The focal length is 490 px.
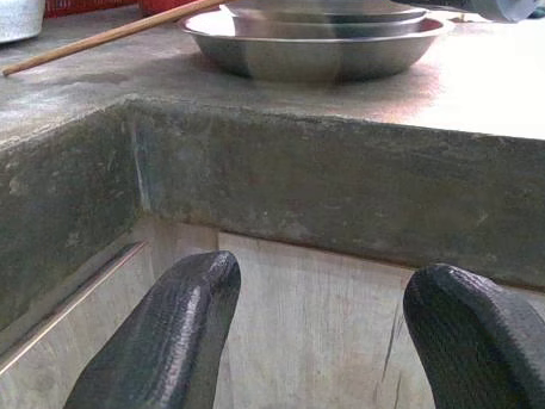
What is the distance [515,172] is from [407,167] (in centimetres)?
4.8

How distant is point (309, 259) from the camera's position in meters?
0.301

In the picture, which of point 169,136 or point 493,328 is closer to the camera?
point 493,328

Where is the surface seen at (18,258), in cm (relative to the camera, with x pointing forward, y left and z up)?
(21.8, 11.3, -2.4)

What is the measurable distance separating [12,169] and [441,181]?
0.192 metres

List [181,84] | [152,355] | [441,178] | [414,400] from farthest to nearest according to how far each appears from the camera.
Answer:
[414,400] > [181,84] > [441,178] > [152,355]

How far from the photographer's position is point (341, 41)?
10.59 inches

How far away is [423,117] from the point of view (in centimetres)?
23.5

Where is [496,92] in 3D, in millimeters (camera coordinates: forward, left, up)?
(277, -130, 65)

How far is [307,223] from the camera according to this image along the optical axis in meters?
0.269

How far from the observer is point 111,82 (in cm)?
30.5

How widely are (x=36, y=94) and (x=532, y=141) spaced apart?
26.2cm

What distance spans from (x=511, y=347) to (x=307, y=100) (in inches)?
8.38

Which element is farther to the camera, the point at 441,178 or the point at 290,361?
the point at 290,361

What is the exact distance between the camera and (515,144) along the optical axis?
20.9 centimetres

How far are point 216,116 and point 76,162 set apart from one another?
0.073 metres

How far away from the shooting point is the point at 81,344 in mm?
269

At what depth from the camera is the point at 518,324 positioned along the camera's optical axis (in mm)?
70

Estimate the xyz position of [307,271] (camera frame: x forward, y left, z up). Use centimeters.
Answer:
(30.6, -2.2, -4.3)

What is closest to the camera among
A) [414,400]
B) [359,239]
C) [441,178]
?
[441,178]

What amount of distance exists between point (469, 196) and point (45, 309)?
21.4cm

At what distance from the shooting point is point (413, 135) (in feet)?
0.735
